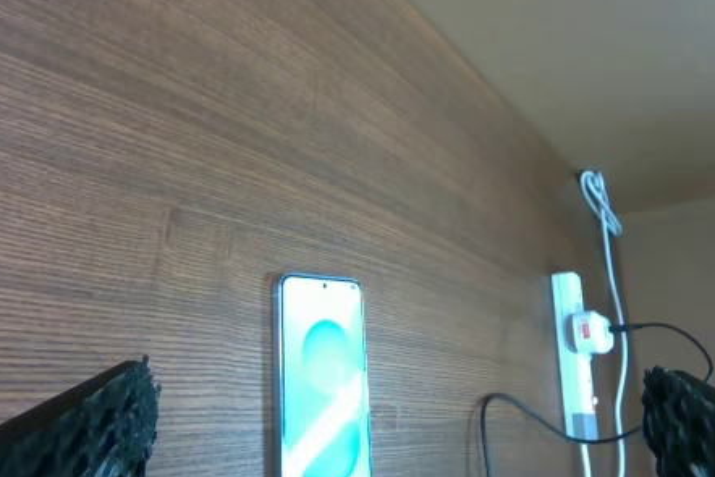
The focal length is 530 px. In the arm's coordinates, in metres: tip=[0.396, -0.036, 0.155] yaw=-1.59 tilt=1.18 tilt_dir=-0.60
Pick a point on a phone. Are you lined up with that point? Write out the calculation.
Phone: pixel (321, 396)
Going straight down, the gripper lands at: (25, 412)
Offset right in the picture ≈ 0.145 m
Offset up in the picture ≈ 0.017 m
Picture right, in the arm's axes = (cos(yaw), sin(yaw)) = (cos(-1.59), sin(-1.59)) = (-0.019, -1.000)
Picture up, in the arm's axes = (-sin(yaw), cos(yaw)) = (1.000, -0.019)
Move = offset right · picture right + offset up · picture up = 0.145 · (-0.019, -1.000) + 0.017 · (1.000, -0.019) = (0.014, -0.145) m
Goal = tip + move = (0.396, -0.036) + (0.014, -0.145) = (0.410, -0.181) m
Distance to move = √(0.014² + (-0.145)²) = 0.146 m
Lined up (within 0.02 m)? 0.146 ≥ 0.02, so no
